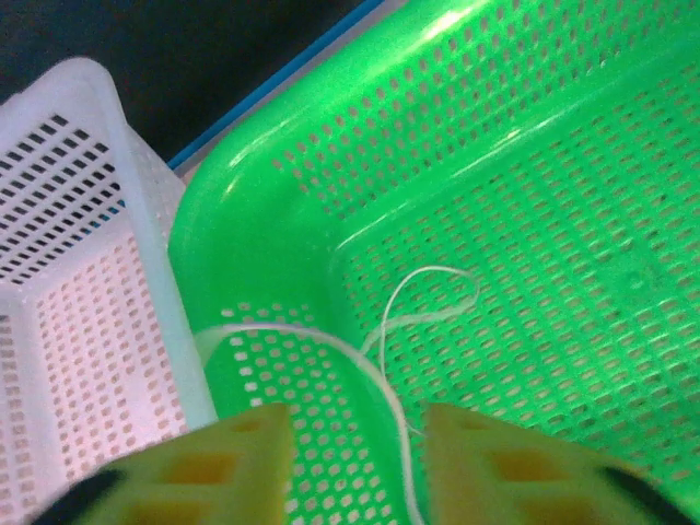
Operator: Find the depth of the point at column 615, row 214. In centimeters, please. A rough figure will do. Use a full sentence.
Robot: From the lens, the point at column 615, row 214 is about 21 centimeters away.
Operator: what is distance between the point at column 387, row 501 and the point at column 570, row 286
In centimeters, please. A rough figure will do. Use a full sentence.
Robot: As the crow flies, the point at column 387, row 501 to the point at column 570, row 286 is 14 centimeters.
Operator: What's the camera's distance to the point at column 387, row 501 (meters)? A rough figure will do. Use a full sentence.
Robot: The depth of the point at column 387, row 501 is 0.22 meters.
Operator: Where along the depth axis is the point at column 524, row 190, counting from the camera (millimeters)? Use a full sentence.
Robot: The distance between the lens and the point at column 524, row 190 is 230 millimeters.
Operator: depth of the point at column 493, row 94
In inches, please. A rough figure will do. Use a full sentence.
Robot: The camera sees the point at column 493, row 94 at a depth of 8 inches.
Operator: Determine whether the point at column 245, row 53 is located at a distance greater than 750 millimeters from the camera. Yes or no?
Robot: no
